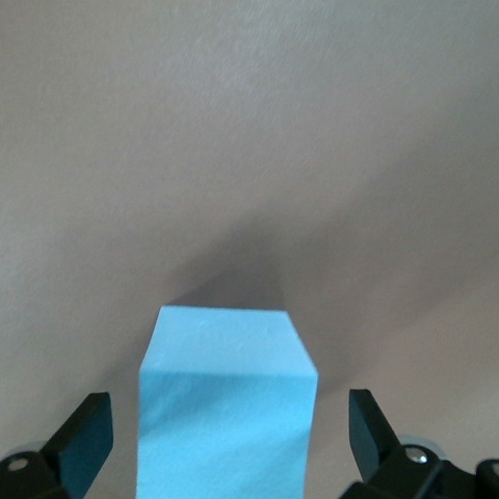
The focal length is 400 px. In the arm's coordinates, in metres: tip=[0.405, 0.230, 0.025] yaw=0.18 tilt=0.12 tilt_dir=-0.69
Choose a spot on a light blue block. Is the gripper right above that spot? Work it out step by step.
Light blue block: pixel (227, 401)
Going straight down, the gripper lands at: (230, 397)
Gap right in the picture ≈ -0.001 m
Gap up in the picture ≈ 0.016 m
Picture right, in the arm's axes = (cos(yaw), sin(yaw)) = (cos(0.18), sin(0.18)) = (0.984, 0.179)
Picture up, in the arm's axes = (-sin(yaw), cos(yaw)) = (-0.179, 0.984)
Move = gap right · picture right + gap up · picture up = -0.001 · (0.984, 0.179) + 0.016 · (-0.179, 0.984) = (-0.004, 0.016) m
New position = tip + move = (0.405, 0.230) + (-0.004, 0.016) = (0.401, 0.246) m
Distance to move = √((-0.004)² + 0.016²) = 0.016 m
Lined up (within 0.02 m)? 0.016 < 0.02, so yes
